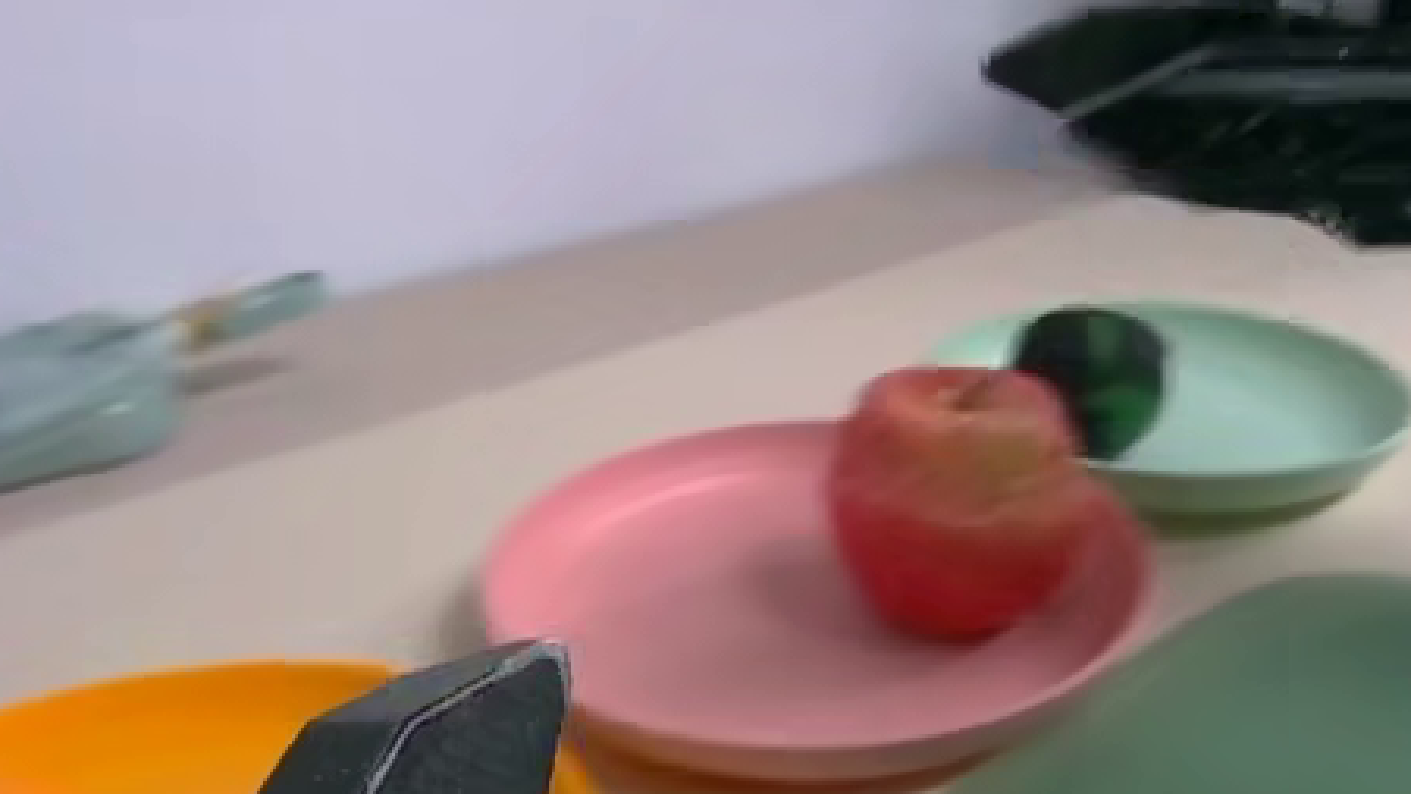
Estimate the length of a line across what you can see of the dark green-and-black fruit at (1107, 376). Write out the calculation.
Real span ≈ 5.6 cm
Edges: (1051, 311), (1151, 428)
Span in pixels = √((1151 - 1051)² + (428 - 311)²) = 154 px
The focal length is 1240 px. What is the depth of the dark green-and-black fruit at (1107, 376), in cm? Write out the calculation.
Depth = focal length × real span / span in pixels = 1240 × 5.6 / 154 = 45.1 cm
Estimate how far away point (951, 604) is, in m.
0.34
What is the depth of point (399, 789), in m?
0.07
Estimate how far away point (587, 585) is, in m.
0.38
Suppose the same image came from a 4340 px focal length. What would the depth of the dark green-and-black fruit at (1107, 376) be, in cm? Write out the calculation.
Depth = focal length × real span / span in pixels = 4340 × 5.6 / 154 = 157.8 cm
